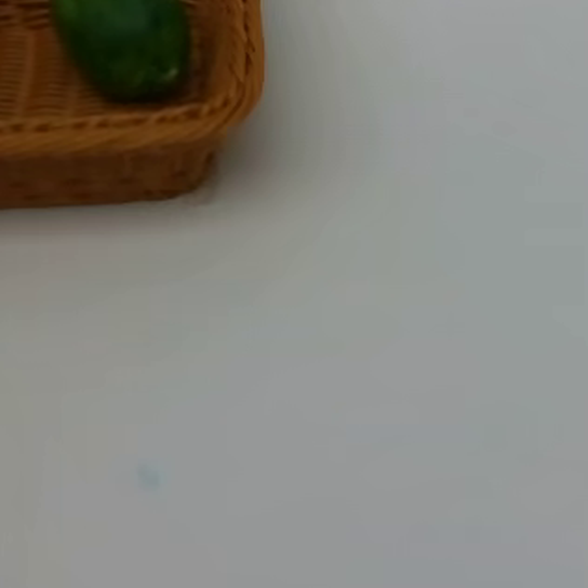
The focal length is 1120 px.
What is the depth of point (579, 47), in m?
0.633
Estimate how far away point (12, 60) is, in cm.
61.9
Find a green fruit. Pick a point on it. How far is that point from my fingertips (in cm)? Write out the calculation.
Where the fingertips would meet: pixel (387, 571), depth ≈ 12.0 cm
Green fruit: pixel (120, 15), depth ≈ 55.8 cm
Ahead = object depth − fingertip depth = 55.8 − 12.0 = 43.8 cm
Right of the fingertips ≈ -11.6 cm
Down from the fingertips ≈ -16.4 cm
Distance = √(ahead² + right² + down²) = √(43.8² + (-11.6)² + (-16.4)²) = 48.2 cm
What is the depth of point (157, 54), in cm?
56.9
